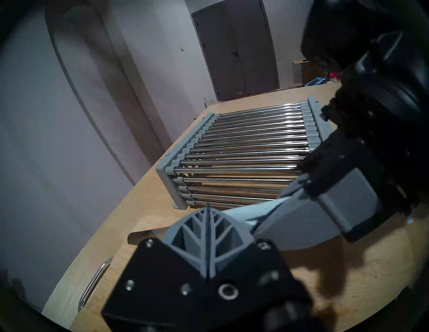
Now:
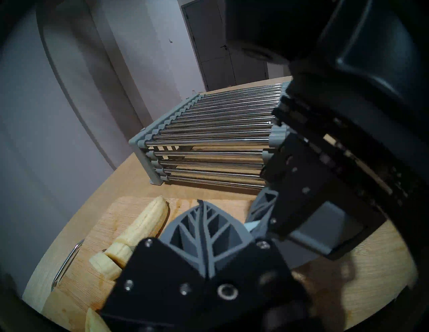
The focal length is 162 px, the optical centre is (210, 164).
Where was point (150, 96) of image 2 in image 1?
[162, 104]
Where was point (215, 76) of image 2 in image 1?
[224, 81]
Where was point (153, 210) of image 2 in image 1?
hidden
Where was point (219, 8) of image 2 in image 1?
[229, 15]
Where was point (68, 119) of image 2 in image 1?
[82, 127]
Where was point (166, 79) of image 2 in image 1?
[177, 87]
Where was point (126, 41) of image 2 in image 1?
[139, 49]
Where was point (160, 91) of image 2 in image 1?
[171, 99]
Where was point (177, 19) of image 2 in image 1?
[187, 26]
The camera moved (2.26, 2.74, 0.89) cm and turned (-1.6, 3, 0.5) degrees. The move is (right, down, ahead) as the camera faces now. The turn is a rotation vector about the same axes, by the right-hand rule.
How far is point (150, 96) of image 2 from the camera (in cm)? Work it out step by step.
In image 1: (162, 104)
Lens distortion: small
With the camera's turn undone = (162, 104) rotated by (1.6, -3, -0.5) degrees = (151, 98)
Shift in y = 98 − 96 = 2 px, too small to triangulate
Depth by eye ≈ 188.7 cm
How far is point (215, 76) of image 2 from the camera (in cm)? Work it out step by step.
In image 1: (224, 81)
Lens distortion: small
With the camera's turn undone = (224, 81) rotated by (1.6, -3, -0.5) degrees = (215, 75)
Shift in y = 75 − 76 = -1 px, too small to triangulate
Depth by eye ≈ 387.7 cm
